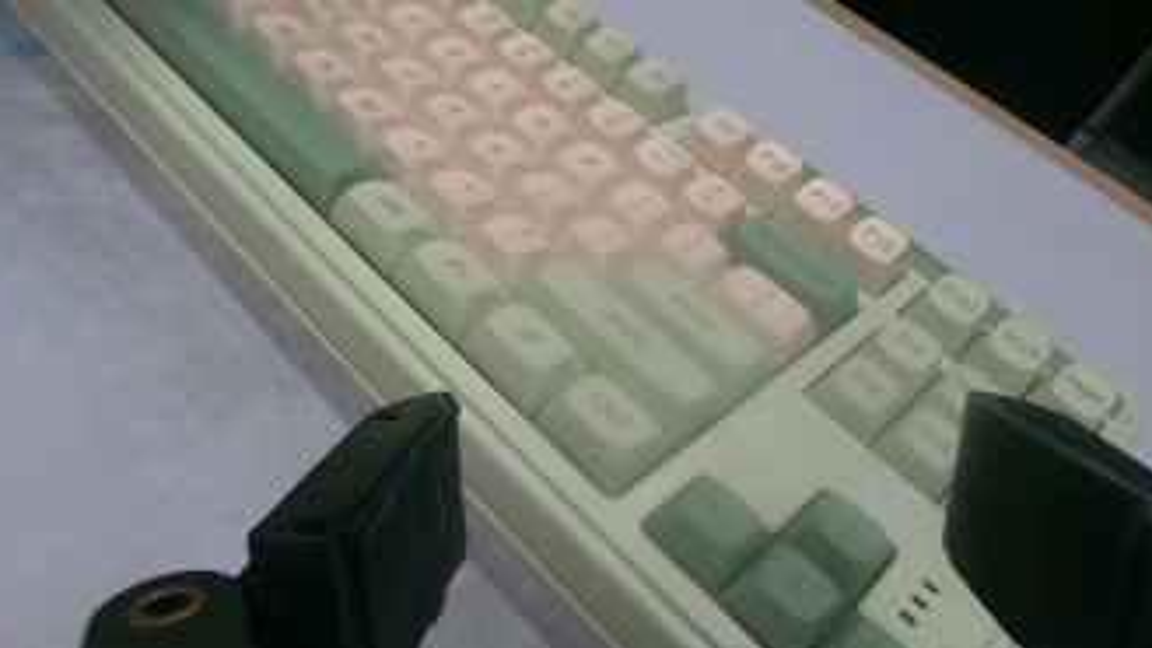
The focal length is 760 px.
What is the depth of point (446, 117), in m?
0.196
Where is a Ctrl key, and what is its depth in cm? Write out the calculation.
Position in the image: (593, 422)
Edge pixels: (565, 392), (644, 471)
Size in the image = √((644 - 565)² + (471 - 392)²) = 112 px
Real size ≈ 2.2 cm
Depth = focal length · real size / size in the image = 760 · 2.2 / 112 = 14.9 cm
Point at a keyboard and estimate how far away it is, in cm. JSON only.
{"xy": [558, 250], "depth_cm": 18.2}
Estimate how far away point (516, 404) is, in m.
0.154
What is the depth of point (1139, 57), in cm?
134.4
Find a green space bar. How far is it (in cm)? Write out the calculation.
Position in the image: (288, 131)
Edge pixels: (222, 112), (266, 67)
Size in the image = √((266 - 222)² + (112 - 67)²) = 63 px
Real size ≈ 1.6 cm
Depth = focal length · real size / size in the image = 760 · 1.6 / 63 = 19.3 cm
